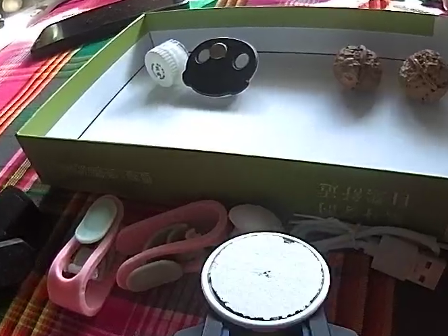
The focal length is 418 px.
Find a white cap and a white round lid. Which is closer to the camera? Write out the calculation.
White cap: at (165, 63), depth: about 24.3 cm
White round lid: at (264, 277), depth: about 10.8 cm
Depths: 10.8 < 24.3
Closer to the camera: white round lid
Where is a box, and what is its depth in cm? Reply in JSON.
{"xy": [263, 169], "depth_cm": 15.1}
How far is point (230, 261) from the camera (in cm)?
11.3
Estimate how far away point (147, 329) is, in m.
0.15
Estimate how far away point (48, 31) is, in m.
0.37
